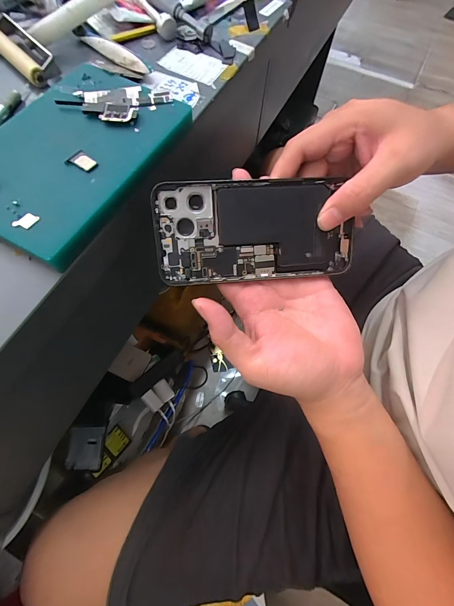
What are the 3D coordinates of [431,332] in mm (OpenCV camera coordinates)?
(184, 27, 261)

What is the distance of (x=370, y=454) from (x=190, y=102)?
1.095ft

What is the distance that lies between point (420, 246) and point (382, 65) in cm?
111.8

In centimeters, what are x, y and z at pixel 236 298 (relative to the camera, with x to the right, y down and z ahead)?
(0.8, -0.4, 24.0)

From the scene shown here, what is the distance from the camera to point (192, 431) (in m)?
0.766

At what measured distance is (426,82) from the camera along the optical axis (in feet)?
4.820

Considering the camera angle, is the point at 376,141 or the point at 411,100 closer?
the point at 376,141

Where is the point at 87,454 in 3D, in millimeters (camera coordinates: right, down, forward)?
(-276, 299, 571)

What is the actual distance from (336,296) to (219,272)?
3.99 inches

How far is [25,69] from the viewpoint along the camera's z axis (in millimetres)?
251

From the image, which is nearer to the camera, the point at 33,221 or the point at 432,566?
the point at 33,221

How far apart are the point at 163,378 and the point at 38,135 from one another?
0.488 m

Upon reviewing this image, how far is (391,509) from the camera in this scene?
0.732 ft

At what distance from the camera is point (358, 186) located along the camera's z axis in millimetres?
208

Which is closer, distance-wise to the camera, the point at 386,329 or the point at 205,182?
the point at 205,182

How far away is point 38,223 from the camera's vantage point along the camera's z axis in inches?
7.07

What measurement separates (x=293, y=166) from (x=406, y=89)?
5.878 feet

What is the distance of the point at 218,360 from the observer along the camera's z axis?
897mm

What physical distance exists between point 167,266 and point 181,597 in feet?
1.100

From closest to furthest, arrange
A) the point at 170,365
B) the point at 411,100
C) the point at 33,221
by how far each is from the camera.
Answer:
the point at 33,221 → the point at 170,365 → the point at 411,100

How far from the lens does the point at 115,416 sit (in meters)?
0.595

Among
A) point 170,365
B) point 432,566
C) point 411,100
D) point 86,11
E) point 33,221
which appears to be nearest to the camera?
point 33,221

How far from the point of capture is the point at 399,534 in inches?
8.65
